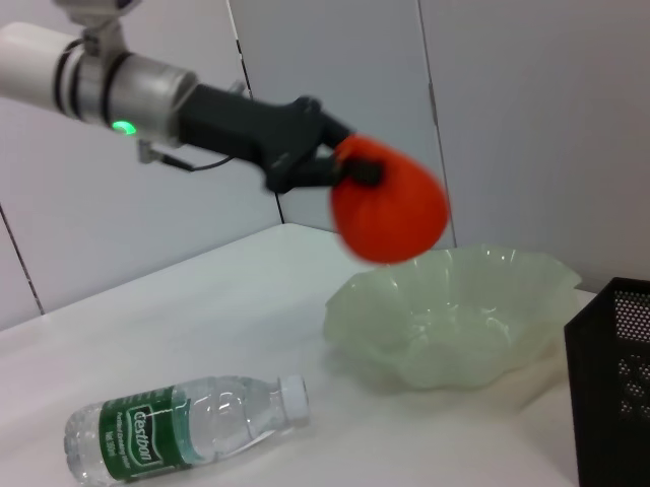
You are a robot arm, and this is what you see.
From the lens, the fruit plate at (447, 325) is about 0.587 meters away.
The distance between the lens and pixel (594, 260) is 0.605 meters.
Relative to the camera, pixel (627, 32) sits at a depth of 0.499 meters.
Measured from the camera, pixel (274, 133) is 0.429 meters away.
